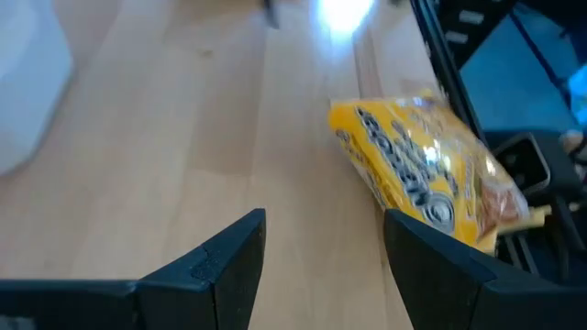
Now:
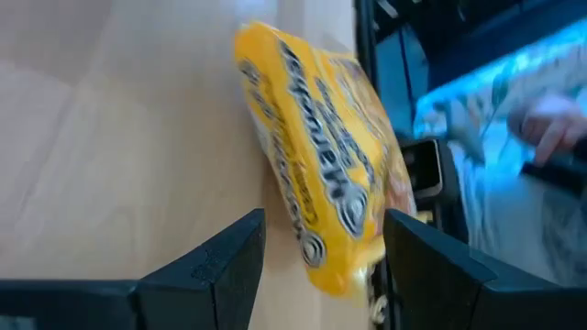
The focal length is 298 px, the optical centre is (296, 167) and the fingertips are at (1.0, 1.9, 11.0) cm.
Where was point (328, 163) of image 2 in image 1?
[409, 181]
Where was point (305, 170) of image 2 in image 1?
[392, 190]
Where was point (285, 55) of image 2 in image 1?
[362, 116]
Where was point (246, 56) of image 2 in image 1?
[337, 126]
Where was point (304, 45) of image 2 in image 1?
[377, 103]
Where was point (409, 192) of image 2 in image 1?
[514, 190]
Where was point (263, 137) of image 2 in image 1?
[363, 174]
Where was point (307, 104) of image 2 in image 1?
[384, 143]
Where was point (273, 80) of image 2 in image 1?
[355, 135]
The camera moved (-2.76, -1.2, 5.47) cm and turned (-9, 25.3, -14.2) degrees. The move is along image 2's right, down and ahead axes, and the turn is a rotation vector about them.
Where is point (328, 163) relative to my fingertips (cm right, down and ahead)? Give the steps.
Match in image 1: (409, 181)
Lens distortion: small
Without the rotation = (409, 181) rotated by (9, -25.3, 14.2) degrees = (273, 144)
Shift in x = 273 − 328 = -55 px
Pixels from centre = 273 − 296 = -23 px
Depth = (focal length × move right − pixels from centre × move ahead) / shift = (298 × (-2.76) − (-23) × 5.47) / (-55) = (-822.48 − (-125.81)) / (-55) = -696.67 / (-55) = 12.7 cm
Right of the camera = (x − centre x) × depth / focal length = (328 − 296) × 12.7 / 298 = 1.4 cm
Down from the camera = (y − centre y) × depth / focal length = (163 − 167) × 12.7 / 298 = -0.2 cm
Offset = (right, down, depth) − fingertips = (1.4, -0.2, 12.7) − (1.0, 1.9, 11.0) = (0.4, -2.1, 1.7) cm
If I closed now, would that point be between the fingertips? no
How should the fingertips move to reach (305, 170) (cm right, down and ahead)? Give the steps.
Match in image 1: (392, 190)
Lens distortion: small
Without the rotation = (392, 190) rotated by (9, -25.3, 14.2) degrees = (256, 149)
Shift in x = 256 − 305 = -49 px
Pixels from centre = 256 − 296 = -40 px
Depth = (focal length × move right − pixels from centre × move ahead) / shift = (298 × (-2.76) − (-40) × 5.47) / (-49) = (-822.48 − (-218.8)) / (-49) = -603.68 / (-49) = 12.3 cm
Right of the camera = (x − centre x) × depth / focal length = (305 − 296) × 12.3 / 298 = 0.4 cm
Down from the camera = (y − centre y) × depth / focal length = (170 − 167) × 12.3 / 298 = 0.1 cm
Offset = (right, down, depth) − fingertips = (0.4, 0.1, 12.3) − (1.0, 1.9, 11.0) = (-0.6, -1.8, 1.3) cm
If I closed now, would that point be between the fingertips? no
